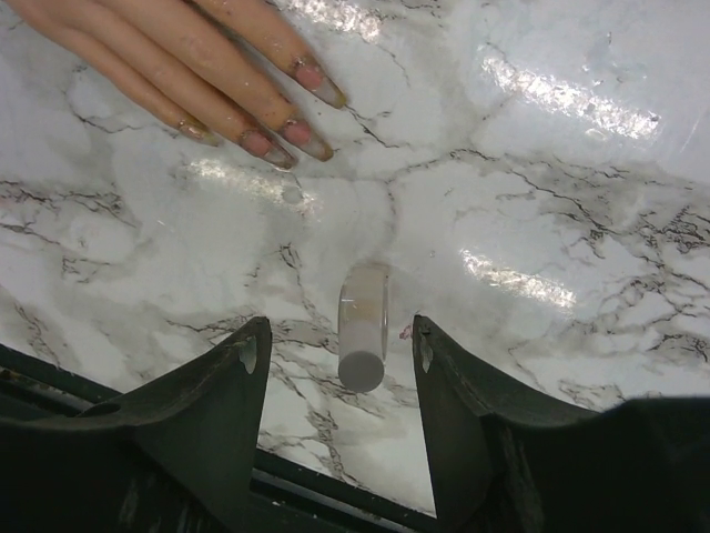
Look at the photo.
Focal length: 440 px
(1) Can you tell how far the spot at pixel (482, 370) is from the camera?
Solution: 9.5 cm.
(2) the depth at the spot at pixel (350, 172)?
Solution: 19.1 cm.
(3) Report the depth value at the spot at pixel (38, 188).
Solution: 21.3 cm.
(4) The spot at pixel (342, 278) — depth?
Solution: 21.0 cm.
